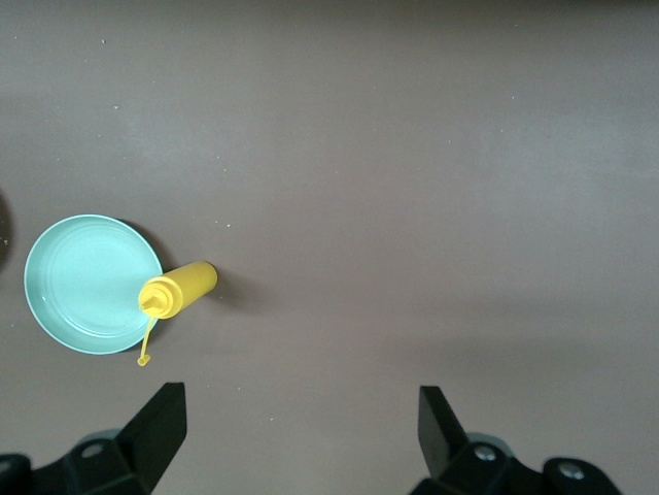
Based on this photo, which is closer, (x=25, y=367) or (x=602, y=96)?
(x=602, y=96)

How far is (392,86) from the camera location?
1.759 feet

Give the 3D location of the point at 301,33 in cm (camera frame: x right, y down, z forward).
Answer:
(-4.1, -28.9, 53.1)

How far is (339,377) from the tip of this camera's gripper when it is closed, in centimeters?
44.0

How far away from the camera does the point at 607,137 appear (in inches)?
21.14

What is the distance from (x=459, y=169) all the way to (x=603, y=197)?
20.4 centimetres

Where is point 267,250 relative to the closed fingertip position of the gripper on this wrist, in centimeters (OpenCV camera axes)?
(-8.1, -5.9, 40.2)

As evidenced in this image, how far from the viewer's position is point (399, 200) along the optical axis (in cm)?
55.4

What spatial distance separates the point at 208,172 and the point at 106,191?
0.150 metres

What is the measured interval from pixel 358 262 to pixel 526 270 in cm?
23.7

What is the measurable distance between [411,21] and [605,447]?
671 millimetres

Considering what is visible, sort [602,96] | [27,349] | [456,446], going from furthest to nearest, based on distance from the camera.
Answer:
[27,349] > [602,96] > [456,446]

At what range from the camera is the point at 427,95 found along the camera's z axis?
537 mm

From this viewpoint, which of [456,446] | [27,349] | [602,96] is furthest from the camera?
[27,349]

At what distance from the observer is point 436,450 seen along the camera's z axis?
0.405 feet

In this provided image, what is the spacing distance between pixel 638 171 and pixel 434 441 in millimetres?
593

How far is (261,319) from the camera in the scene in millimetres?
577

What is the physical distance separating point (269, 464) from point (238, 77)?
1.854 feet

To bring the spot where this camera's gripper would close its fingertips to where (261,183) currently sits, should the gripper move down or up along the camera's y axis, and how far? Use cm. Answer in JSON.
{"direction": "up", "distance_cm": 15.2}

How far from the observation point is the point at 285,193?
0.556m

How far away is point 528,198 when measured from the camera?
54.9 centimetres

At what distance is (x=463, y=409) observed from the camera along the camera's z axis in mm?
585

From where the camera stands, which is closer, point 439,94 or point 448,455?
point 448,455

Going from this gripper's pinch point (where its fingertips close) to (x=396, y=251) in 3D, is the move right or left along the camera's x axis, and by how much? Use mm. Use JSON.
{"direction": "right", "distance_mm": 102}

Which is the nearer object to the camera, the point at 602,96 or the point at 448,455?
the point at 448,455

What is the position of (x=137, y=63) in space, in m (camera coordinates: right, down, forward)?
(-0.266, -0.254, 0.541)

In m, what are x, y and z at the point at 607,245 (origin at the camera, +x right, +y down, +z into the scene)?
(0.386, -0.005, 0.554)
